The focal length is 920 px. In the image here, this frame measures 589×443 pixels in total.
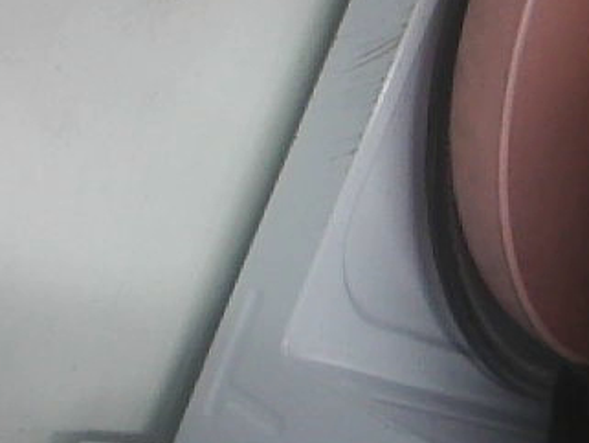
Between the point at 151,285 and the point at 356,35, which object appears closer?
the point at 356,35

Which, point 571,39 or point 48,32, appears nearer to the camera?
point 48,32

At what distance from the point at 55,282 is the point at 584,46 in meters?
0.190

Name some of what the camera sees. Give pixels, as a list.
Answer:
- plate (567, 168)

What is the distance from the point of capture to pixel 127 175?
272mm

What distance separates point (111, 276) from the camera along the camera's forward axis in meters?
0.278

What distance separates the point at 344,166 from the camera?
0.786 feet

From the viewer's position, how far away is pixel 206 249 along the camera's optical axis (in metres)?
0.299

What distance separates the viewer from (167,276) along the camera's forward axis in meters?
0.292

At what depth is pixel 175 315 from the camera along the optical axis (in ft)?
0.978

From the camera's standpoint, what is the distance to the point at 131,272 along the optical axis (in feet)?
0.928

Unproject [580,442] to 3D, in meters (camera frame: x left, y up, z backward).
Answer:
(-0.035, -0.027, -0.115)

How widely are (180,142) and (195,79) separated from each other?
2.0 cm

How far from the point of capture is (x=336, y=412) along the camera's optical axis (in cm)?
21.9

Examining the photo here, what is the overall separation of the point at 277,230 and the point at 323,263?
18mm

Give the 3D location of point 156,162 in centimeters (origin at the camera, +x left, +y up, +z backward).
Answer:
(4.2, 1.8, -27.8)

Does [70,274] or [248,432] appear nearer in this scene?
[248,432]
